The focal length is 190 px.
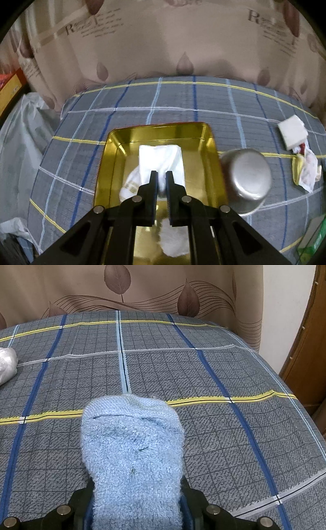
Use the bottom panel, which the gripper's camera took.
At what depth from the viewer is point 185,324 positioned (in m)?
0.36

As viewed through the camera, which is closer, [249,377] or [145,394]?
[145,394]

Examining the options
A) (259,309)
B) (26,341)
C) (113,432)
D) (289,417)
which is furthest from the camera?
(259,309)

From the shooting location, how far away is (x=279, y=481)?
0.12 metres

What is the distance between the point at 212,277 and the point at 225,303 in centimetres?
7.3

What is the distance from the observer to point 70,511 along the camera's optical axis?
0.06m

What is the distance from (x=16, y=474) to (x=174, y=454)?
121mm

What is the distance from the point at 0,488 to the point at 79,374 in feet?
0.49

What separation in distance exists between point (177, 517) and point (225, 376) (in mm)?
182

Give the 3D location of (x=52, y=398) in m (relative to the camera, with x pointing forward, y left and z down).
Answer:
(0.166, 0.111, -0.003)

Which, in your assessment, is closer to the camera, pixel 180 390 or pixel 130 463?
pixel 130 463

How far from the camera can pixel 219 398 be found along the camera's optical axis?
0.626 feet

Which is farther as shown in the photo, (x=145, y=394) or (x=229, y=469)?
(x=145, y=394)

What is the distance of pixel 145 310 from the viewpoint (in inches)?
14.90

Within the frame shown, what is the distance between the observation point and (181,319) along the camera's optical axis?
0.37 metres

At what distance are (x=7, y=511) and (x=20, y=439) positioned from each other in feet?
0.22

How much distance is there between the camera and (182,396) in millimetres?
187

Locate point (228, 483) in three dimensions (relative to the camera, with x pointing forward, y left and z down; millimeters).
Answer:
(121, -51, 61)

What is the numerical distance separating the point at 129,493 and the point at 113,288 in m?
0.37

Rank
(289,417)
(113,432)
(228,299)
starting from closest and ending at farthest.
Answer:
(113,432) → (289,417) → (228,299)

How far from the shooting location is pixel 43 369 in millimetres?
202

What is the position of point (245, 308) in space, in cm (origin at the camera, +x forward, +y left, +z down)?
(31.6, -16.8, -18.2)

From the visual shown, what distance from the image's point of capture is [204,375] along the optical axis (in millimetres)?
218
